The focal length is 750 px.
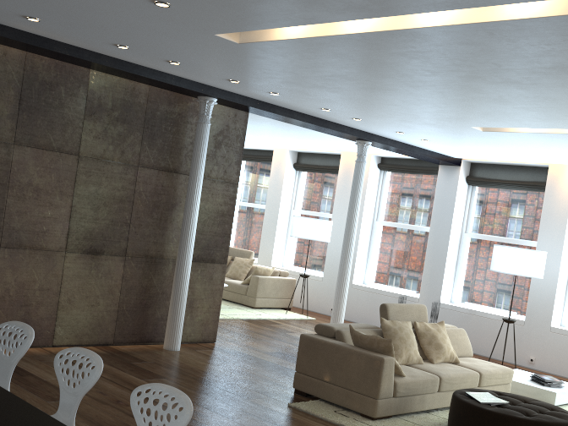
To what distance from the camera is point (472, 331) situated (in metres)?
11.8

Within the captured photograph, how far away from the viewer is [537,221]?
11.7m

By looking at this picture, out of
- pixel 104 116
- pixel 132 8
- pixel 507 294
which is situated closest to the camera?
pixel 132 8

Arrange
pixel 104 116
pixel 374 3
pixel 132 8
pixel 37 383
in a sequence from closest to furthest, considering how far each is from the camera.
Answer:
pixel 374 3, pixel 132 8, pixel 37 383, pixel 104 116

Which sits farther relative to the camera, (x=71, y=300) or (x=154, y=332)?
(x=154, y=332)

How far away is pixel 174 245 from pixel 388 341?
305 cm

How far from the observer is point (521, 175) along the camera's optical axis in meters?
11.8

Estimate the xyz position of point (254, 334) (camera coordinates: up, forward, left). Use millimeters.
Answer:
(-1695, 10425, 409)

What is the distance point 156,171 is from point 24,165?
1610 millimetres

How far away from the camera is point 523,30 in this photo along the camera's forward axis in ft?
15.0

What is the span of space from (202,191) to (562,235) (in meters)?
5.43

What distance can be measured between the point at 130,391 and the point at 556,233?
715 centimetres

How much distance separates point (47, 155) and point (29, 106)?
0.51m

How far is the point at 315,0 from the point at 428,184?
884 centimetres

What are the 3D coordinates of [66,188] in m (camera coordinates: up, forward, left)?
(0.25, 7.57, 2.23)

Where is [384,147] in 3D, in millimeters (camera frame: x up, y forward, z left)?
(953, 11052, -1456)

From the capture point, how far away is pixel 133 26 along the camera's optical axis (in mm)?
5877

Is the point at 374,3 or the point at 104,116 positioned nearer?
the point at 374,3

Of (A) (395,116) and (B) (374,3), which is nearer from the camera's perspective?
(B) (374,3)

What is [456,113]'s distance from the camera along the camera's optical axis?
786 centimetres

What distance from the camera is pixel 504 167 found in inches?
474

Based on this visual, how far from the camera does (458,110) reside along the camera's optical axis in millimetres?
7650

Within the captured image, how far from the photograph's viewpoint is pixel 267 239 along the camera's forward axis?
14979 mm
